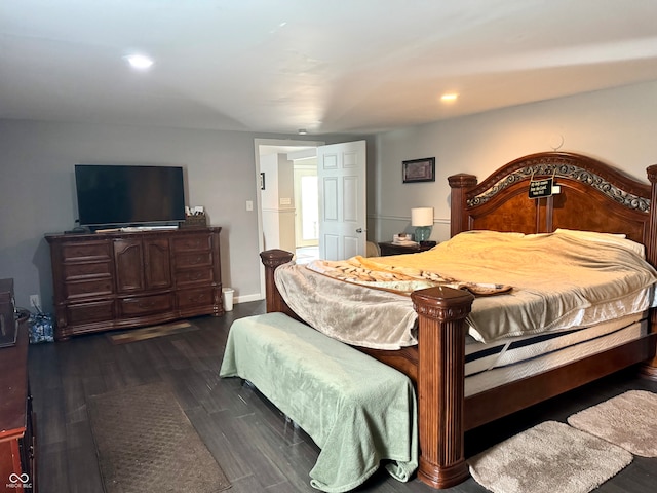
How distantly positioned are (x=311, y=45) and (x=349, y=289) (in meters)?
1.39

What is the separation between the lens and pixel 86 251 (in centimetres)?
429

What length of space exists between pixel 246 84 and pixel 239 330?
174 cm

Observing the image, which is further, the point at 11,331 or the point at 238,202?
the point at 238,202

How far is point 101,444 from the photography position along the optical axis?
2430mm

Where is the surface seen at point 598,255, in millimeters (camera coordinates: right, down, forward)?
(2012, 65, 3271)

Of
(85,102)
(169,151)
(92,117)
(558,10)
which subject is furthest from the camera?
(169,151)

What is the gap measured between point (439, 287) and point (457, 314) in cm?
19

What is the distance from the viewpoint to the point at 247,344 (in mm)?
3000

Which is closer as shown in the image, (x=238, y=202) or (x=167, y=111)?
(x=167, y=111)

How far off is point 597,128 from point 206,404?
3.73 meters

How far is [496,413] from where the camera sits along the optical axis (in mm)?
2332

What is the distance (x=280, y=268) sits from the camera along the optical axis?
3354 mm

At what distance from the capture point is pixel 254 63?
2.61 metres

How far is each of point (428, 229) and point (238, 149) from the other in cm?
252

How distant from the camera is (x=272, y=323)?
3.09 meters

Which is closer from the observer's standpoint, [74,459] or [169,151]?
[74,459]

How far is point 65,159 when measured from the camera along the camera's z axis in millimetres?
4508

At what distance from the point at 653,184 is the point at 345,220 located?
10.7ft

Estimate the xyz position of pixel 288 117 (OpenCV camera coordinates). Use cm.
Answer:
(-40, -131, 446)

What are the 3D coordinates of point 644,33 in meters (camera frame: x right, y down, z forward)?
(1.63, -1.10, 2.27)

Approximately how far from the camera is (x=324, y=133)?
228 inches

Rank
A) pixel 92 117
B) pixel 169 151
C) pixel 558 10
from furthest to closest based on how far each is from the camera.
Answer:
pixel 169 151 > pixel 92 117 > pixel 558 10
